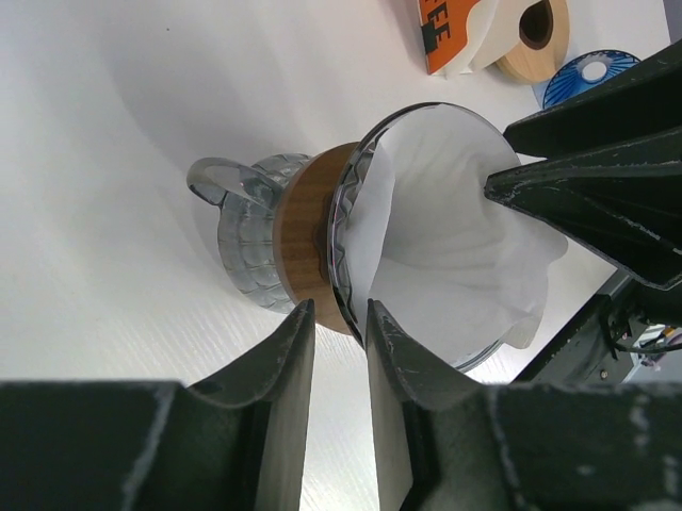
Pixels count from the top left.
What's the z-distance of the spot at (438, 427) from the camera?
(A) 2 centimetres
(B) 5 centimetres
(C) 9 centimetres
(D) 1 centimetre
(B) 5 centimetres
Measured from the camera, is the spot at (634, 199) farther than the spot at (125, 299)?
(A) No
(B) Yes
(A) No
What's the z-distance of the spot at (549, 202) from the camera?
(A) 17 centimetres
(B) 8 centimetres
(A) 17 centimetres
Could you figure out which of the spot at (80, 112) and the spot at (388, 343) is farther away?
(A) the spot at (388, 343)
(B) the spot at (80, 112)
(B) the spot at (80, 112)
Can you measure the spot at (438, 427) to the spot at (634, 199)?
(A) 33 centimetres
(B) 15 centimetres
(C) 71 centimetres
(B) 15 centimetres
camera to the spot at (199, 183) distance pls
(A) 23 centimetres
(B) 14 centimetres
(C) 38 centimetres
(A) 23 centimetres
